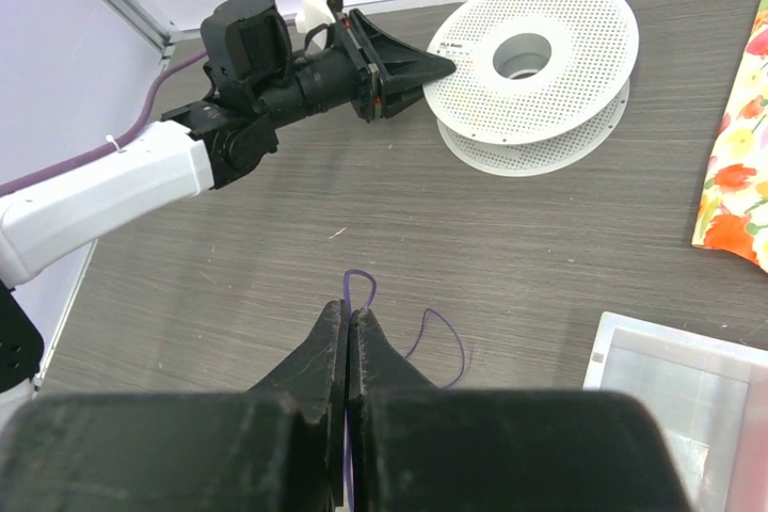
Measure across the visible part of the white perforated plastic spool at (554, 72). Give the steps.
Physical size ≈ 15.9 cm
Edge pixels: (454, 72), (629, 72)
Apparent size = 629 - 454 = 175 px
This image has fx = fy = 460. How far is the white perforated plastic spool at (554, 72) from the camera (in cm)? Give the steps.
Depth = focal length · physical size / apparent size = 460 · 15.9 / 175 = 41.8 cm
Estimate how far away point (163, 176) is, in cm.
38.0
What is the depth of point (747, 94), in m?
0.404
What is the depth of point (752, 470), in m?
0.307
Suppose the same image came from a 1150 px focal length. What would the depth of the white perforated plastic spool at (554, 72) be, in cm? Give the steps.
Depth = focal length · physical size / apparent size = 1150 · 15.9 / 175 = 104.5 cm
